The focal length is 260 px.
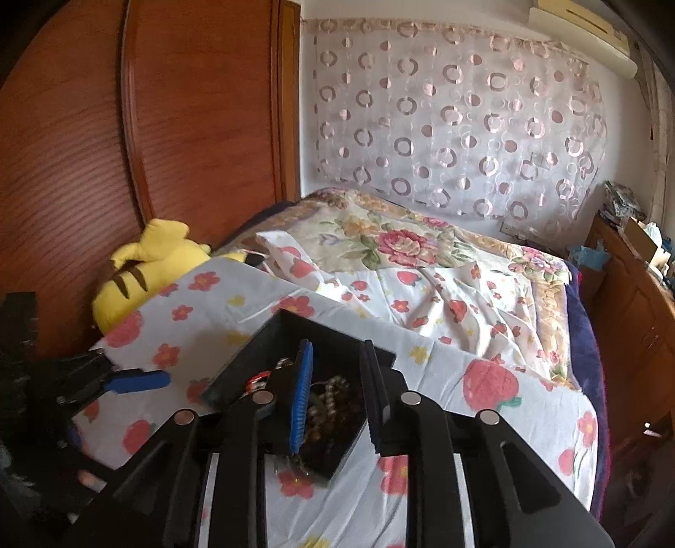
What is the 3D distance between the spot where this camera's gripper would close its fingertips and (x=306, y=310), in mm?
218

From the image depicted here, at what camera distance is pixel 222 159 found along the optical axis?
86.9 centimetres

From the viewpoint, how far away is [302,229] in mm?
1010

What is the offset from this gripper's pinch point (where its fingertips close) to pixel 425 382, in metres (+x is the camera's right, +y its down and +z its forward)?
(0.095, 0.071, 0.127)

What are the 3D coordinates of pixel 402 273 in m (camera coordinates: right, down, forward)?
(0.221, -0.037, 0.855)

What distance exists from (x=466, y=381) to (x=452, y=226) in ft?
3.559

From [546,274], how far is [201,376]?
3.936ft

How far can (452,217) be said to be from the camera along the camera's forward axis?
181.0 cm

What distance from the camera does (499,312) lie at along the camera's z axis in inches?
27.38

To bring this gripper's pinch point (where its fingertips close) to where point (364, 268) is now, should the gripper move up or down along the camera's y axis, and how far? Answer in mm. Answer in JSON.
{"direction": "up", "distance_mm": 89}

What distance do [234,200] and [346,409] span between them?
102.9cm

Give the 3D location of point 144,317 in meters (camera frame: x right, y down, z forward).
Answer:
(-0.295, 0.051, 0.320)

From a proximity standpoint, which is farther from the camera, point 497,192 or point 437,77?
point 497,192

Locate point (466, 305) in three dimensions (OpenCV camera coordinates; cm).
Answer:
(38.2, 6.2, 69.3)

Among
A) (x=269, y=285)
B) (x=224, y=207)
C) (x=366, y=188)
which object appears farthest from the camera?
(x=366, y=188)

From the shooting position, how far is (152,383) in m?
0.163

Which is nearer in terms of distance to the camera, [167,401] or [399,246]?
[167,401]

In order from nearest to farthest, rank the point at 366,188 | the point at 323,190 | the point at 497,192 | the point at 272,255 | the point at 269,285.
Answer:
the point at 269,285 → the point at 272,255 → the point at 323,190 → the point at 497,192 → the point at 366,188

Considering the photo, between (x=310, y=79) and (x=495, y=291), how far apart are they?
6.656ft

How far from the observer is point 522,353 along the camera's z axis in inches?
21.02

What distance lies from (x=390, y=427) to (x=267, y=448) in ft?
0.124

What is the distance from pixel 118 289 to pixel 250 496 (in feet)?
2.230

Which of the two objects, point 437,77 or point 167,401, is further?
point 437,77

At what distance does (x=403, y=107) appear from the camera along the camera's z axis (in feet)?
4.900

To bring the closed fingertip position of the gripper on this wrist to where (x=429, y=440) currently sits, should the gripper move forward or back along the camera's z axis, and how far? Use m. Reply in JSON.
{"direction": "back", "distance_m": 0.070}

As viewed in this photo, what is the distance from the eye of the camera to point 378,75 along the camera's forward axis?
55.66 inches

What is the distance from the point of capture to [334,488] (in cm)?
17.2
